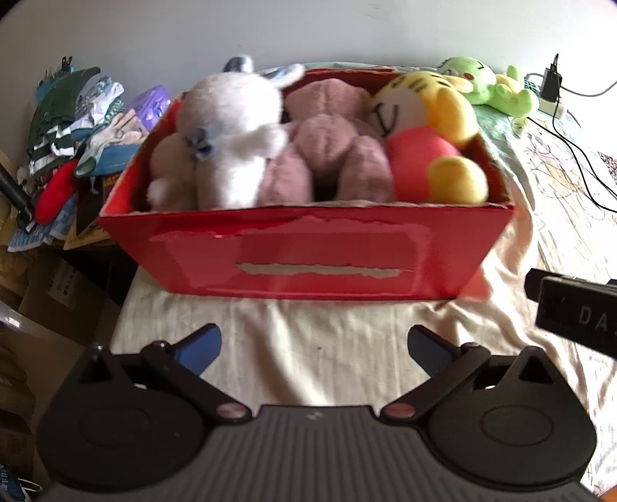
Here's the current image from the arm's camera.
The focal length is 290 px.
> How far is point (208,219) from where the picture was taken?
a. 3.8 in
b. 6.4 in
b. 6.4 in
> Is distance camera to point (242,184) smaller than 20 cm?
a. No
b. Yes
b. Yes
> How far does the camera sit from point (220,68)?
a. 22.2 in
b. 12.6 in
a. 22.2 in
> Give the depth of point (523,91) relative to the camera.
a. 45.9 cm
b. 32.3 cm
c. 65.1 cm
b. 32.3 cm
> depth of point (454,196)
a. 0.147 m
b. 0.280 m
a. 0.147 m
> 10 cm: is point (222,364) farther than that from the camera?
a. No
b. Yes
b. Yes
